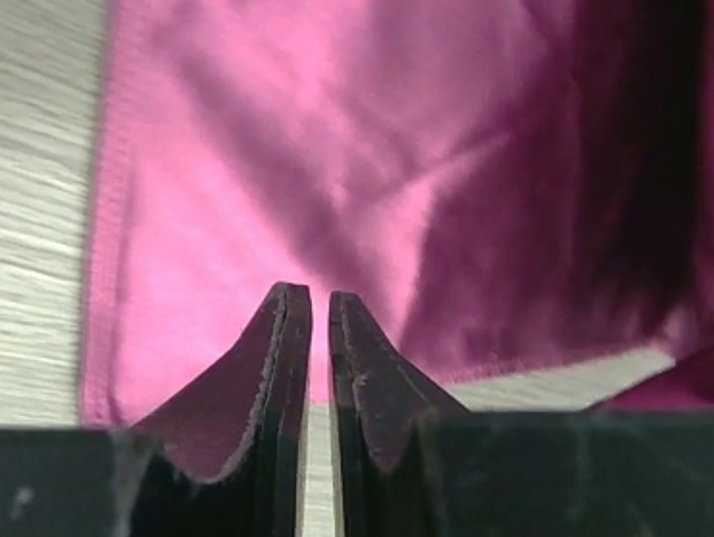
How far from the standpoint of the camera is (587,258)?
1.016 feet

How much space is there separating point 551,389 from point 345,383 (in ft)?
0.884

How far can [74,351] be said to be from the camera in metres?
0.214

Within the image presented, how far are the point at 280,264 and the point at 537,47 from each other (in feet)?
0.355

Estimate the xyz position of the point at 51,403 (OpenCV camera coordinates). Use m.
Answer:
(-0.088, 0.039, 0.218)

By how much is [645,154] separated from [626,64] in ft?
0.145

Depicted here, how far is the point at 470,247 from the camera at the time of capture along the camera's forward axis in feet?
0.892

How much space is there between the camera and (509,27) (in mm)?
230

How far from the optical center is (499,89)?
24.1 cm

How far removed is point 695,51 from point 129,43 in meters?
0.210

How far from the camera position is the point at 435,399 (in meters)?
0.091

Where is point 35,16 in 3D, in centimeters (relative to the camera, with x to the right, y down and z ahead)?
(-7.3, -5.7, 16.4)

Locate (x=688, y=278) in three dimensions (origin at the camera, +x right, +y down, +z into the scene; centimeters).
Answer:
(15.3, 0.4, 35.4)

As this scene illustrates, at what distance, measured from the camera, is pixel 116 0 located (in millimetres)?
170

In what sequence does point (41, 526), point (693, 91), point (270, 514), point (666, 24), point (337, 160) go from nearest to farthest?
point (41, 526), point (270, 514), point (337, 160), point (666, 24), point (693, 91)

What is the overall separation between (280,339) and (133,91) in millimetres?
98

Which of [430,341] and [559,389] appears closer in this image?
[430,341]

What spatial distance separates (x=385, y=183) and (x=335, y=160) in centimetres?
2.2

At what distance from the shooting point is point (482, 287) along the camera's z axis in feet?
0.937

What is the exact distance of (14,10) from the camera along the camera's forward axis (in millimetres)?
161

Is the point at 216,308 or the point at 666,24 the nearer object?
the point at 216,308

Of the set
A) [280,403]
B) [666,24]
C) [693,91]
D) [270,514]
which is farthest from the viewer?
[693,91]

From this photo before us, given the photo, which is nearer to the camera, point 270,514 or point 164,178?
point 270,514
